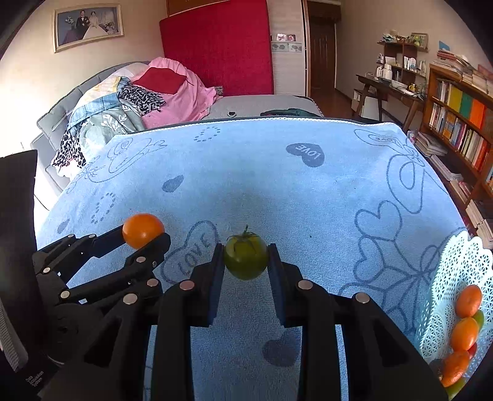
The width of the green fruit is 28 mm.
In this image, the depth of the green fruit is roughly 106 mm.
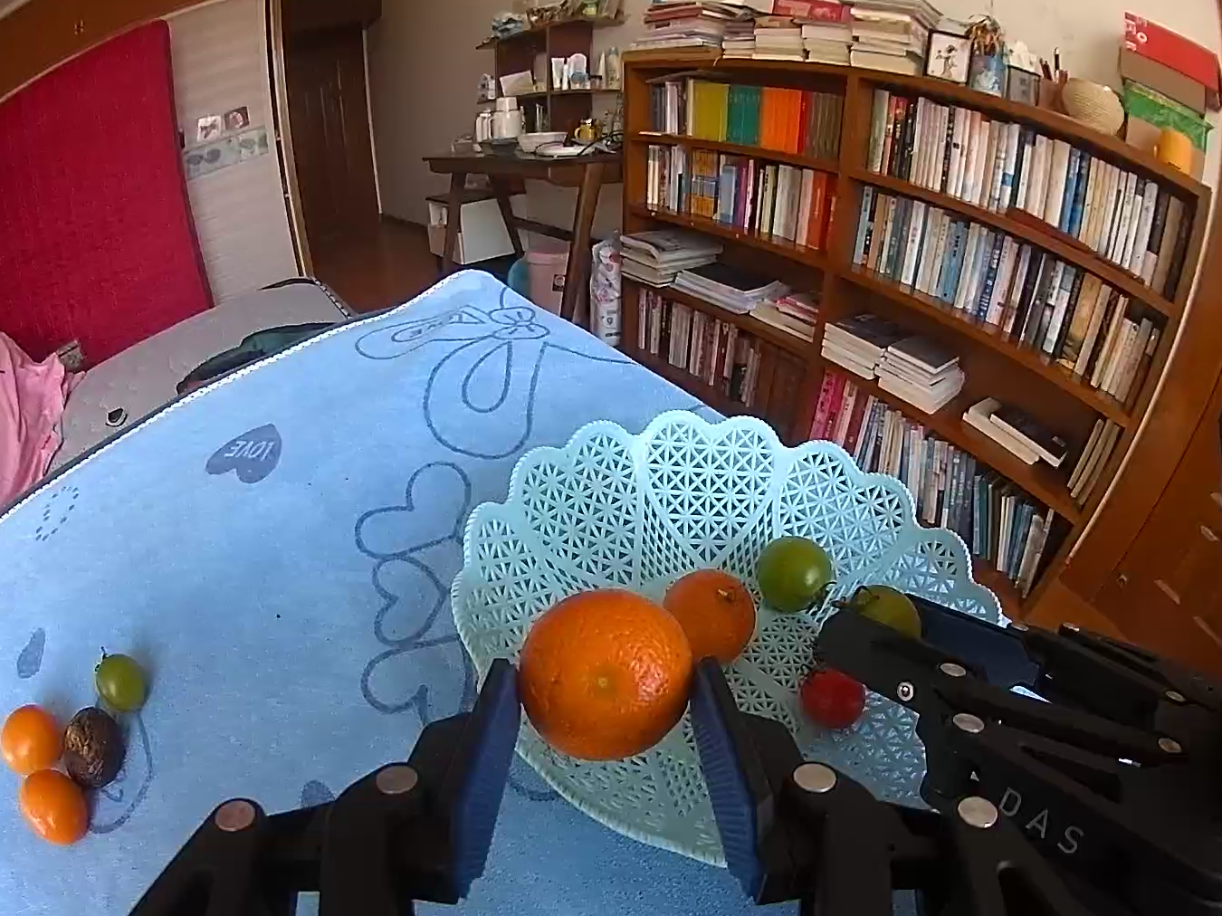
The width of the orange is 37 mm.
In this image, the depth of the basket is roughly 281 mm.
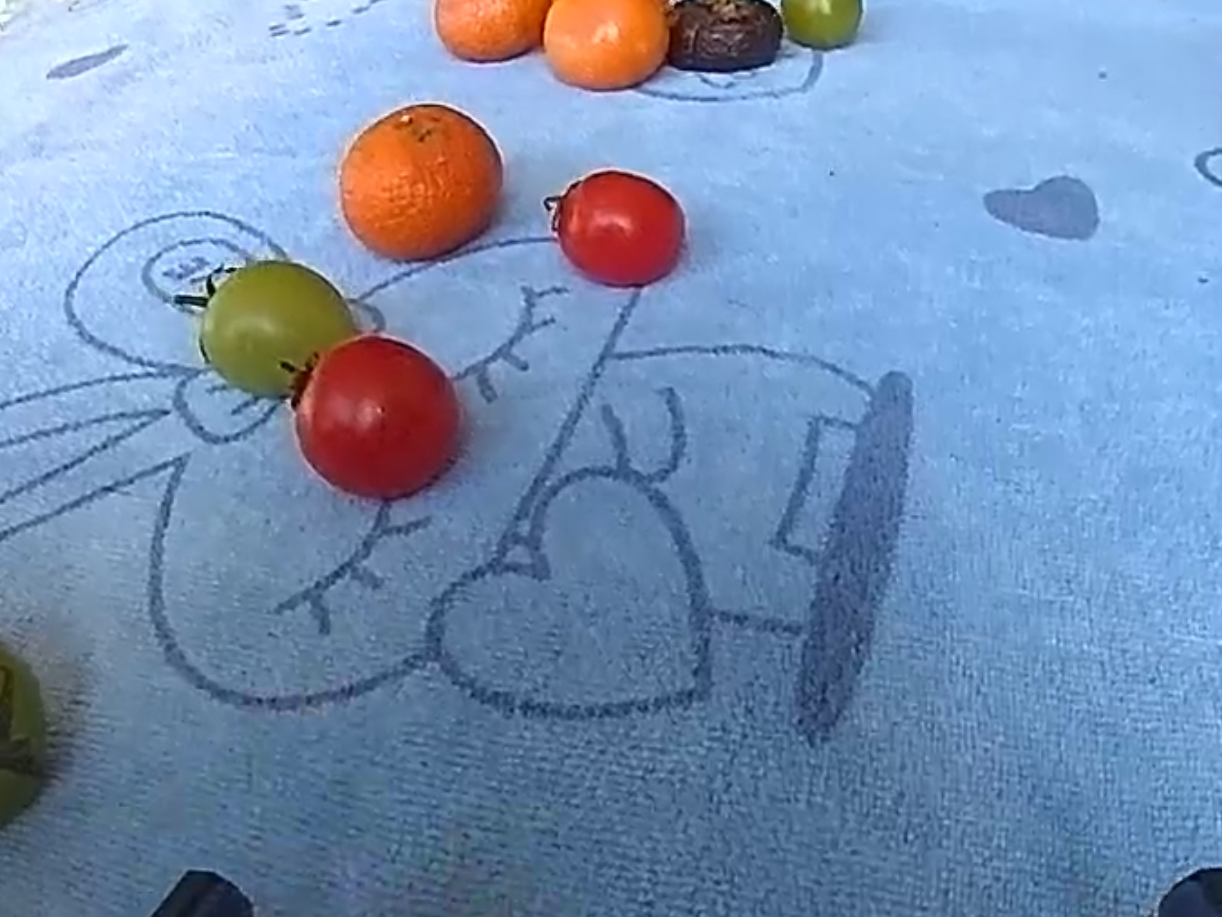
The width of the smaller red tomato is 28 mm.
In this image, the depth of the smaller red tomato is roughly 231 mm.
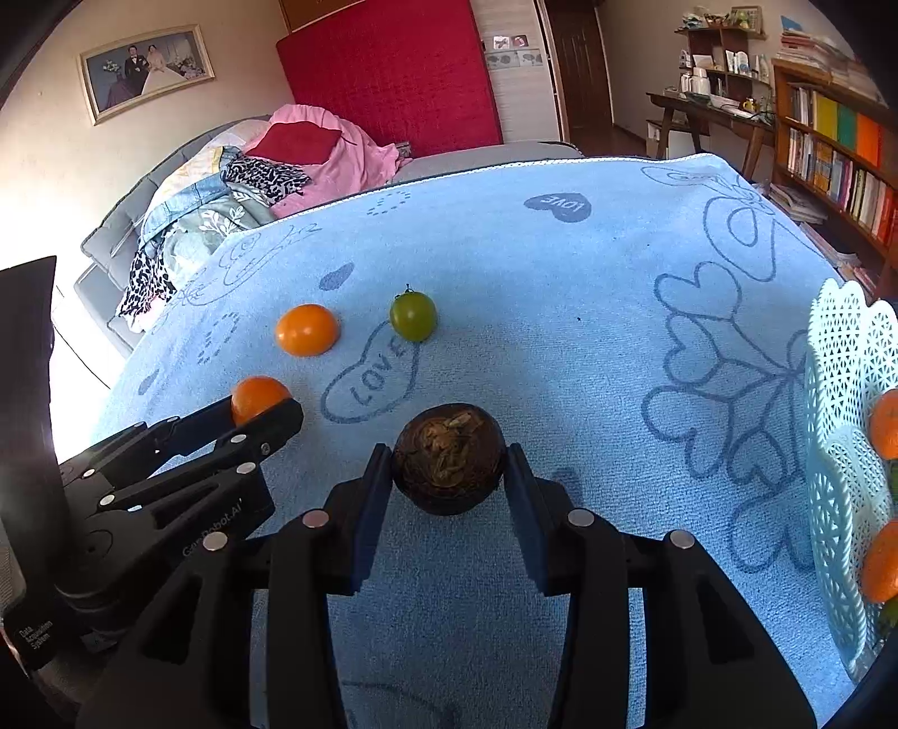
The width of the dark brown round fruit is 38 mm.
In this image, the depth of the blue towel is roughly 212 mm.
